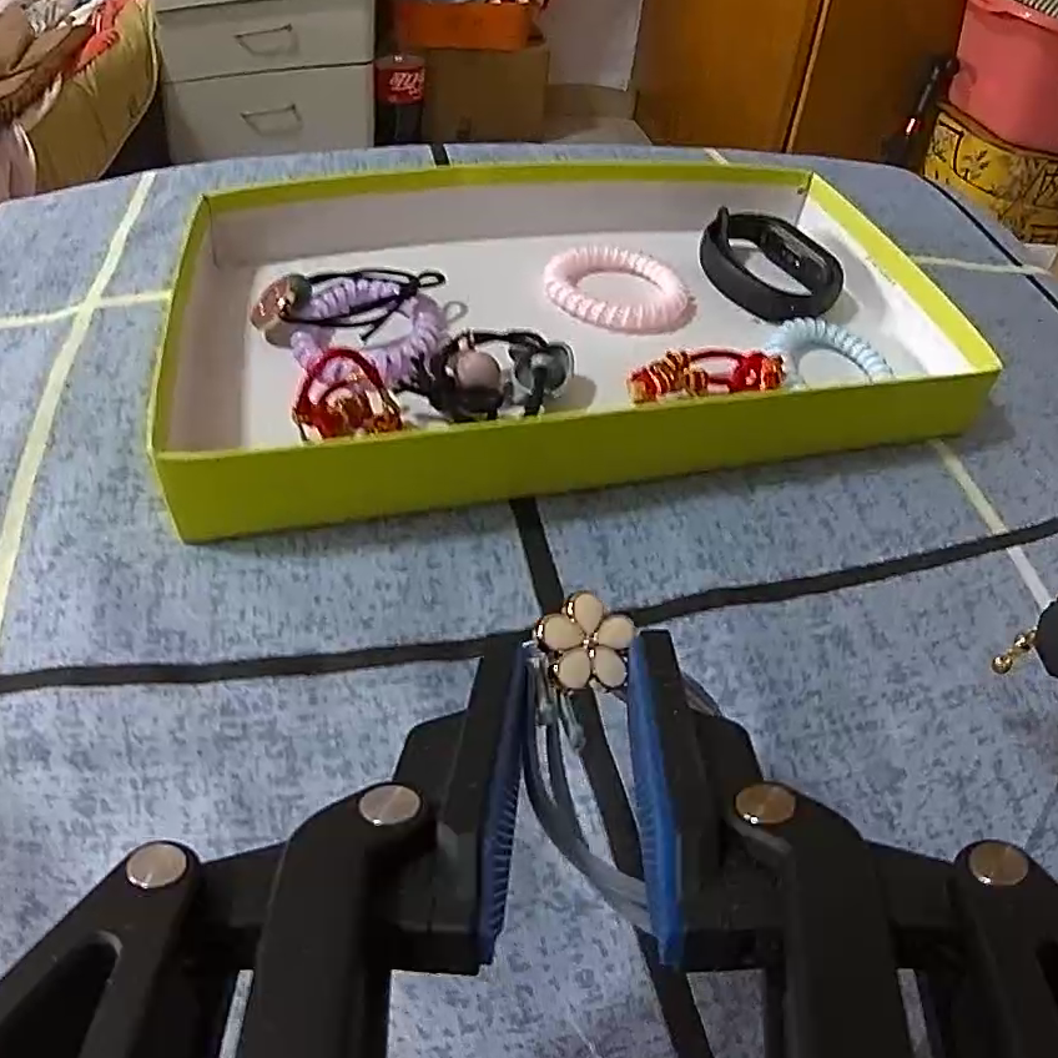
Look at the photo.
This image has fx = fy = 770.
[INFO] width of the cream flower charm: 15 mm.
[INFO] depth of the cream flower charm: 118 mm.
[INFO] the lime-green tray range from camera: 194 mm.
